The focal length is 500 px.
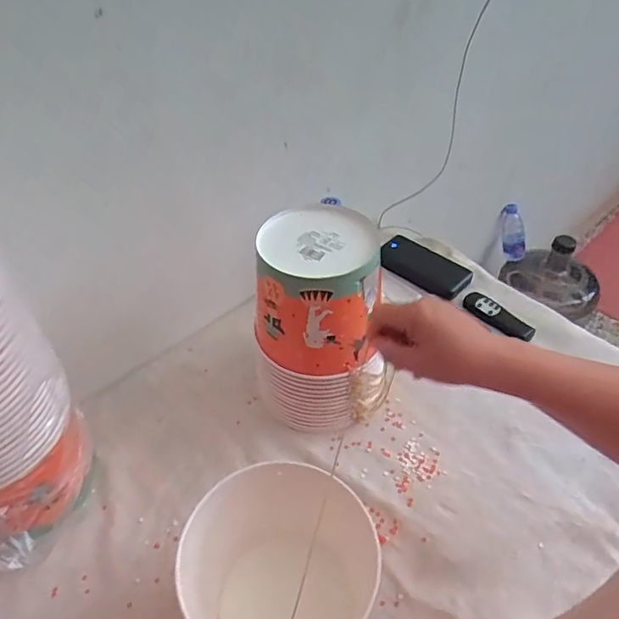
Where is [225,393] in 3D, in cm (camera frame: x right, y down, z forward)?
(-11.5, 11.6, 69.3)

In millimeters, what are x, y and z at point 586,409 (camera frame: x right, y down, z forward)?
(216, 78, 394)

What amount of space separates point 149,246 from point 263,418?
40.5 centimetres

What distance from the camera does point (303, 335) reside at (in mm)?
533

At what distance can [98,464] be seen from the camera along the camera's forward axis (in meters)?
0.612

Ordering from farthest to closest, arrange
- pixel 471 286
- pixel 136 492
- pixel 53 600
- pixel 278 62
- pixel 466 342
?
pixel 278 62 > pixel 471 286 > pixel 136 492 > pixel 53 600 > pixel 466 342

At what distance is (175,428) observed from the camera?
0.659 meters

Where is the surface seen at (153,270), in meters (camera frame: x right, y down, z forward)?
(-0.279, -0.071, 0.906)

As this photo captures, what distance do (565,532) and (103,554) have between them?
19.60 inches

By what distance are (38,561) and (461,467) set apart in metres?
0.478

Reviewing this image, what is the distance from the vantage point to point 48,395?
47.3cm

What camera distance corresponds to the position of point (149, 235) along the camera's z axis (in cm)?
88.4

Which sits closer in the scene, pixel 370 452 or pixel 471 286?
pixel 370 452

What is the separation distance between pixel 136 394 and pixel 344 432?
0.289 meters

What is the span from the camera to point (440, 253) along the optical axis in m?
0.878

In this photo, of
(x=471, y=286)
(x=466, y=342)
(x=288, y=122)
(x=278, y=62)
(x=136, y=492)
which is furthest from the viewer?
(x=288, y=122)

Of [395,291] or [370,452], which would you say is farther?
[395,291]

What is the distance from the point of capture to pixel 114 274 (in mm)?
910

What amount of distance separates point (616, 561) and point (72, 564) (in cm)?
57.4

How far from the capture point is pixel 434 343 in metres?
0.416

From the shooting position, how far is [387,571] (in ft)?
1.700

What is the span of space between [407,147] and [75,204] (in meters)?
0.689

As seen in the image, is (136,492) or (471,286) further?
(471,286)
